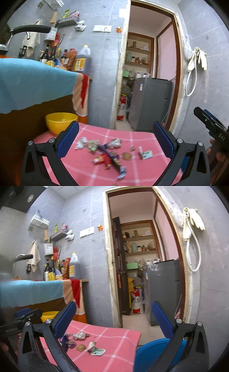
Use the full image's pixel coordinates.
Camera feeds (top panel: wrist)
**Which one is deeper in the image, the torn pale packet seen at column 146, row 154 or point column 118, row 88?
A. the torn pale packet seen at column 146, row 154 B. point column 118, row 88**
B.

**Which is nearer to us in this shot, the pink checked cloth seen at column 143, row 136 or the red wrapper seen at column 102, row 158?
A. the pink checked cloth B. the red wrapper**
B.

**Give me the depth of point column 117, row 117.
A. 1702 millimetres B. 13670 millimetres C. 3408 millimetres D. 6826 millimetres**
A.

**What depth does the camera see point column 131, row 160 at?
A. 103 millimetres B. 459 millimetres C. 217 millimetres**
C.

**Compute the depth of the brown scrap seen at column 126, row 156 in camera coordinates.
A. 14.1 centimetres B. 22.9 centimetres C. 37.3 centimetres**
B.

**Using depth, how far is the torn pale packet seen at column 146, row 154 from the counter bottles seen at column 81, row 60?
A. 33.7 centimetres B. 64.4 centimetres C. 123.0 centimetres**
B.

